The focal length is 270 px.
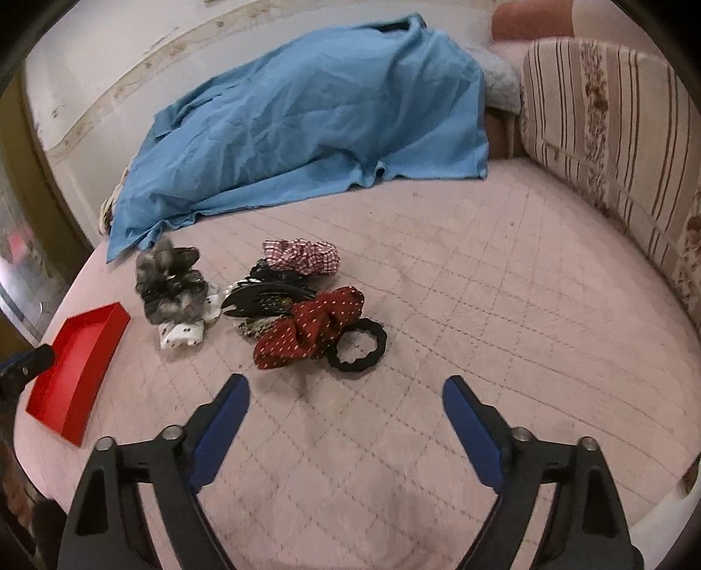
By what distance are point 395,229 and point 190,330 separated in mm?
288

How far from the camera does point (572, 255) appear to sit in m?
0.257

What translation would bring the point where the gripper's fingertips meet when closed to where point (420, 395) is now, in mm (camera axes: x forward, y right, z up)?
(66, 57, -35)

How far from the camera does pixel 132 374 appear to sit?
0.257 meters

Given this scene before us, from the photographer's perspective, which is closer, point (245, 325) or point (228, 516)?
point (228, 516)

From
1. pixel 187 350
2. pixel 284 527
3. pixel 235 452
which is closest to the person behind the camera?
pixel 284 527

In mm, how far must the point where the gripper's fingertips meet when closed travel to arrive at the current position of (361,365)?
90

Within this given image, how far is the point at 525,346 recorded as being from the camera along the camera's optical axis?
0.199 m

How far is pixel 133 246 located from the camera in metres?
0.533

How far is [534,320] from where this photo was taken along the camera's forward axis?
0.213 metres

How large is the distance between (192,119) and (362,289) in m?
0.719

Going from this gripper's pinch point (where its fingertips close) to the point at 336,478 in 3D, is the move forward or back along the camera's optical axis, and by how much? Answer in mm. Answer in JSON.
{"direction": "forward", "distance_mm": 31}

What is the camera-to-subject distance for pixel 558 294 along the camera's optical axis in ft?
0.739

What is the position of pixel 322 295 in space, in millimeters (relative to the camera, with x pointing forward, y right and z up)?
(213, -18, 6)

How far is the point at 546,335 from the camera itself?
199mm

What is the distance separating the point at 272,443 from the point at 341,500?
0.230 feet

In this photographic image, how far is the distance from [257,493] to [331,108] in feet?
1.894

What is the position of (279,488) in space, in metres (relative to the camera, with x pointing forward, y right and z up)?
(0.158, -0.048, -0.135)

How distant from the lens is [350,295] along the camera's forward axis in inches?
8.60

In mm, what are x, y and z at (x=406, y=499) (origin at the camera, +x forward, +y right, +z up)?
(141, 40, -130)

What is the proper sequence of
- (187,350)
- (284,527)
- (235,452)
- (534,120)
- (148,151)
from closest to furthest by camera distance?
(284,527) < (235,452) < (187,350) < (534,120) < (148,151)

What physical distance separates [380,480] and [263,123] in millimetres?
586

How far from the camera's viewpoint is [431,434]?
171mm

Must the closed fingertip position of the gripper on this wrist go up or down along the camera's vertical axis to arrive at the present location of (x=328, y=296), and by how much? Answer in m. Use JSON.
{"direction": "up", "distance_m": 0.042}

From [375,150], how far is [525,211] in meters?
0.317

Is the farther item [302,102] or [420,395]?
[302,102]

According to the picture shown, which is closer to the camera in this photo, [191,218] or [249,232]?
[249,232]
